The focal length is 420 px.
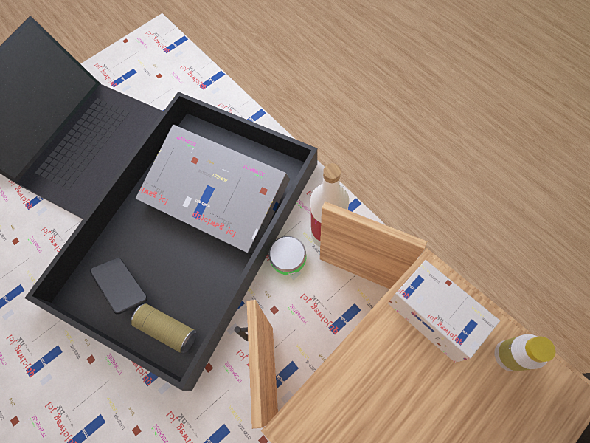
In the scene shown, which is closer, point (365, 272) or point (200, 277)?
point (365, 272)

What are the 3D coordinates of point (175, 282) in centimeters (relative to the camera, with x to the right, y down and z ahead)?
(-27.5, 14.0, 96.2)

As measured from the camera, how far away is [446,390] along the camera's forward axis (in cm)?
58.7

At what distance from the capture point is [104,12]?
230.3cm

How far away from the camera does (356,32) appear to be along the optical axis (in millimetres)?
2168

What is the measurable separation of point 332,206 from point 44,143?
2.780ft

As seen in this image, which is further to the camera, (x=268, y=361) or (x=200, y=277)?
(x=200, y=277)

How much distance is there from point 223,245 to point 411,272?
1.601 feet

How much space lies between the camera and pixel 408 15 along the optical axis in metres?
2.200

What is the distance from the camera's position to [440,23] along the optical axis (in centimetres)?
216.8

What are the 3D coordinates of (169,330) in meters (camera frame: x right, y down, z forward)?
(-0.259, 0.225, 0.868)

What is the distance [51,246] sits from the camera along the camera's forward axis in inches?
39.88

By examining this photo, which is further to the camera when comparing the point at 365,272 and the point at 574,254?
the point at 574,254

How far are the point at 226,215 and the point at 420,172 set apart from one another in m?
1.159

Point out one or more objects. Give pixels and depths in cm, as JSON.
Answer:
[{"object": "can", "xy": [287, 255], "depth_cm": 94.2}, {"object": "box", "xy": [444, 312], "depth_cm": 56.2}, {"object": "phone", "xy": [118, 286], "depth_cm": 92.4}]

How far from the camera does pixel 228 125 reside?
109.3cm

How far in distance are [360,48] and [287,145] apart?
4.397 ft

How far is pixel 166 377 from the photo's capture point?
32.07 inches
